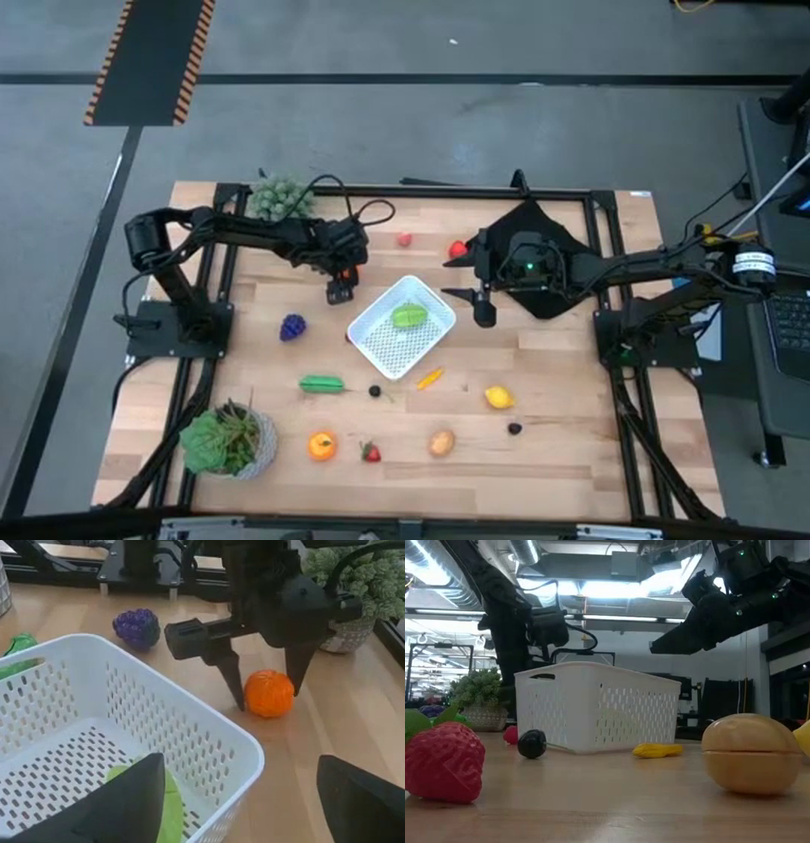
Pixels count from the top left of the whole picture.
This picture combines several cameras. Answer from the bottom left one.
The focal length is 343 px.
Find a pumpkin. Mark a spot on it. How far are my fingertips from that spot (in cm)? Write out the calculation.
Where the fingertips would meet: at (238, 778), depth ≈ 10.9 cm
Pumpkin: at (270, 694), depth ≈ 34.2 cm
Forward = object depth − fingertip depth = 34.2 − 10.9 = 23.3 cm
Right of the fingertips ≈ 5.4 cm
Down from the fingertips ≈ -4.4 cm
Straight-line distance = √(forward² + right² + down²) = √(23.3² + 5.4² + (-4.4)²) = 24.3 cm
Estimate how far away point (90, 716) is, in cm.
32.7
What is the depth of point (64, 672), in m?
0.290
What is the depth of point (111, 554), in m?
0.591
